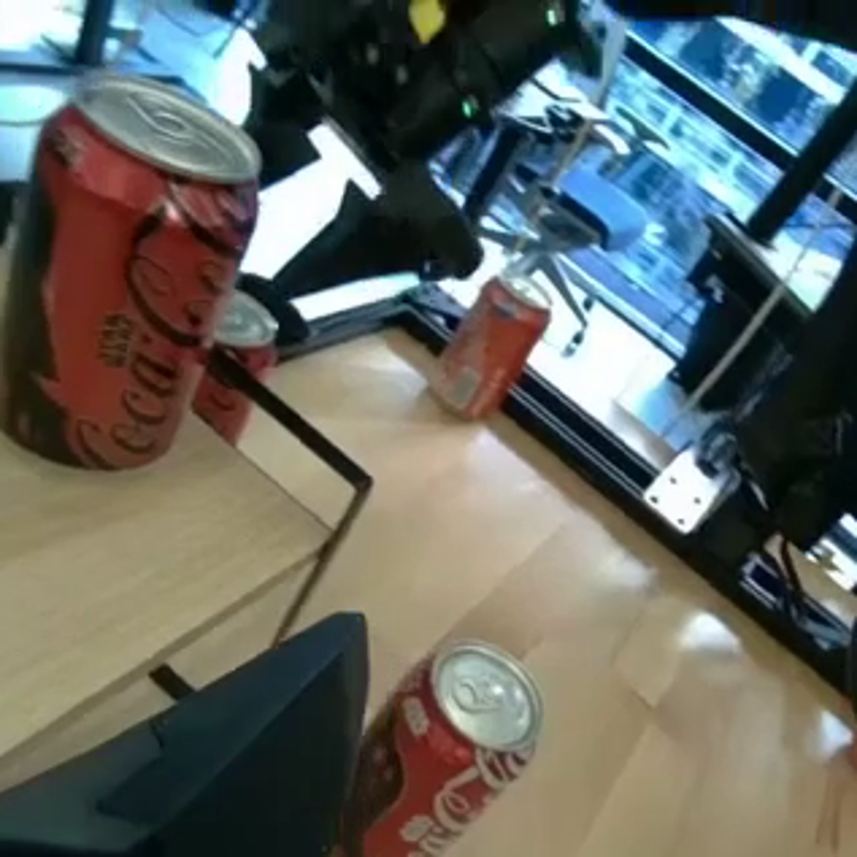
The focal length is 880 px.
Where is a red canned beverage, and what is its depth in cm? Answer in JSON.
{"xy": [452, 731], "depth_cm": 35.0}
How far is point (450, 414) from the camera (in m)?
0.753
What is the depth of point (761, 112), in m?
3.233
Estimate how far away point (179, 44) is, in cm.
317.7
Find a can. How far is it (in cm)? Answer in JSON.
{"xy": [141, 204], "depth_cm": 24.7}
